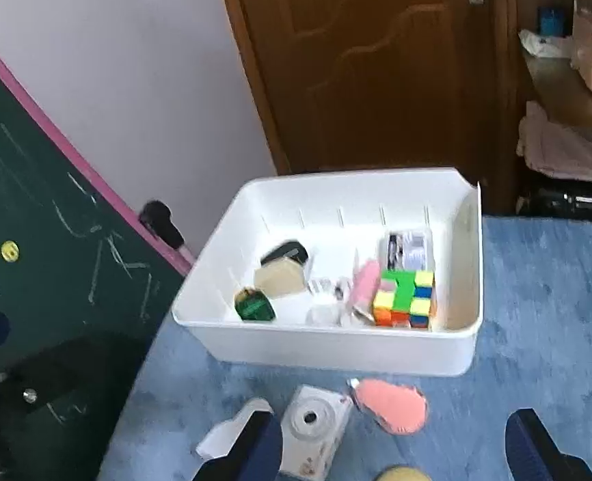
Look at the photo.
Identify the one closer to the camera: the spot at 271,115 or the spot at 448,461. The spot at 448,461 is the nearer one.
The spot at 312,55 or the spot at 268,233, which one's closer? Looks like the spot at 268,233.
Please compute the straight-line distance between the spot at 312,55 and the spot at 131,125. No need to be exact. I'd say 654 mm.
Could you estimate how far the spot at 131,125 is from the camera? No need to be exact. I'd say 985 mm.
